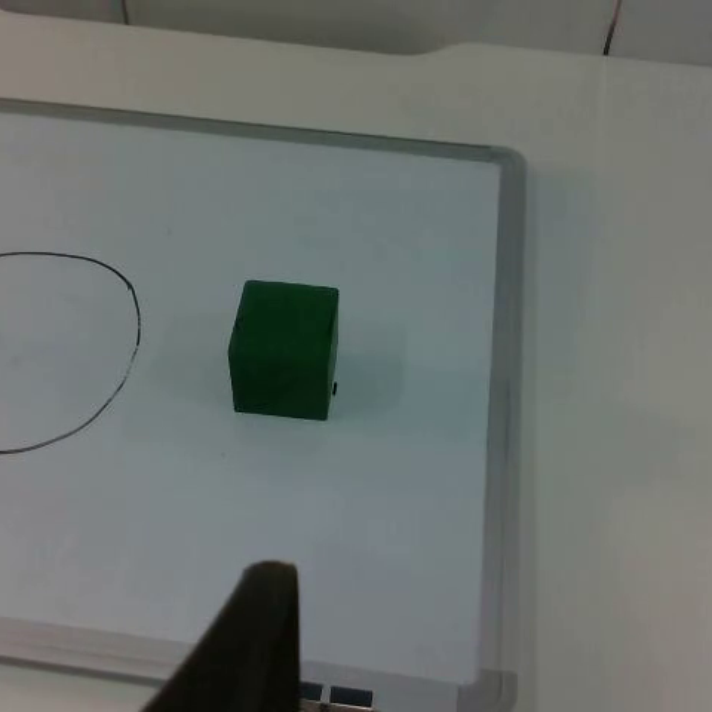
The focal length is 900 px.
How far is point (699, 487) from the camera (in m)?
0.448
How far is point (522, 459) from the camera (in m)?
0.458
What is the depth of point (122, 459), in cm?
45.0
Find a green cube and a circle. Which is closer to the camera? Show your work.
Green cube: pixel (284, 350), depth ≈ 43.1 cm
Circle: pixel (8, 350), depth ≈ 49.7 cm
Depths: 43.1 < 49.7
Answer: green cube
